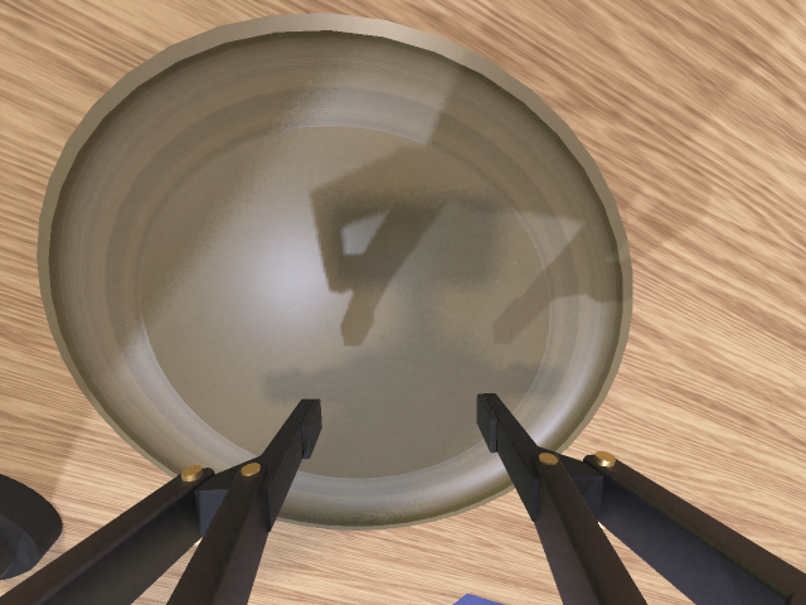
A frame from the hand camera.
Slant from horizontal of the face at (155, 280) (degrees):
0
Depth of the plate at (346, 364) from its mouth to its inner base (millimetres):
14
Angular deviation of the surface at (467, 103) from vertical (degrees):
63
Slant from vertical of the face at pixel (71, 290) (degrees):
52
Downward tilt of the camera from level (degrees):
63
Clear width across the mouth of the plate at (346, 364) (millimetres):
240
